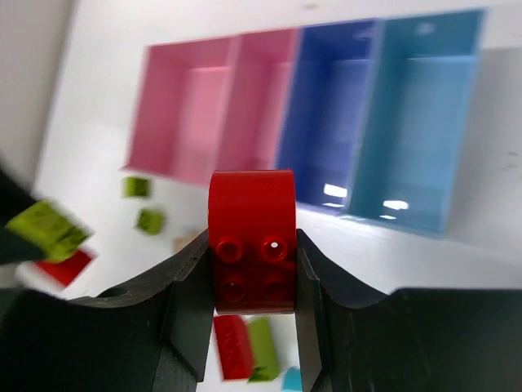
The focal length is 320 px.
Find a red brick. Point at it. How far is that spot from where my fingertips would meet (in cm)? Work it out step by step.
Where the fingertips would meet: at (255, 234), depth ≈ 14.9 cm
Red brick: at (251, 211), depth ≈ 11.6 cm
Ahead = object depth - fingertip depth = 11.6 - 14.9 = -3.3 cm
Right of the fingertips ≈ 0.0 cm
Down from the fingertips ≈ -1.3 cm
Distance = sqrt(ahead^2 + right^2 + down^2) = sqrt((-3.3)^2 + 0.0^2 + (-1.3)^2) = 3.5 cm
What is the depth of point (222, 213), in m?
0.116
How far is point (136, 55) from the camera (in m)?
0.541
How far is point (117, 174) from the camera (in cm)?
53.8
